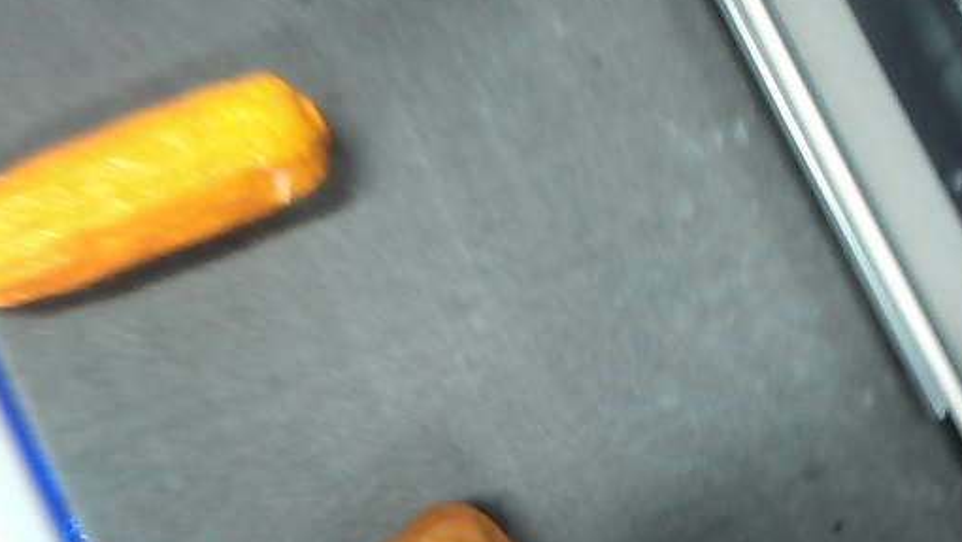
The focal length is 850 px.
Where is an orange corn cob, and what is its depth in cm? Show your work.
Pixel: (127, 191)
Edges: (95, 131), (147, 261)
Size in pixels = √((147 − 95)² + (261 − 131)²) = 140 px
Physical size ≈ 4.4 cm
Distance = focal length × physical size / size in pixels = 850 × 4.4 / 140 = 26.7 cm
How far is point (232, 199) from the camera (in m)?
0.285
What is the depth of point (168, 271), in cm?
30.8
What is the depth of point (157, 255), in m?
0.307
